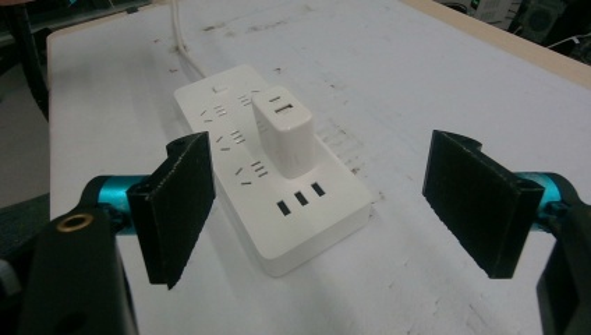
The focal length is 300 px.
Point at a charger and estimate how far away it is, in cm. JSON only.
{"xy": [282, 131], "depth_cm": 18.9}
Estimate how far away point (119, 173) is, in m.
0.285
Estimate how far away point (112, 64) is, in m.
0.413
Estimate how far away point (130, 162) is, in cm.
28.8
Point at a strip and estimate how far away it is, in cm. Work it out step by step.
Position in the image: (279, 173)
Opposite edges: (222, 187), (314, 131)
Apparent span = √((314 - 222)² + (187 - 131)²) = 108 px
Real span ≈ 7.9 cm
Depth = focal length · real span / apparent span = 300 · 7.9 / 108 = 21.9 cm
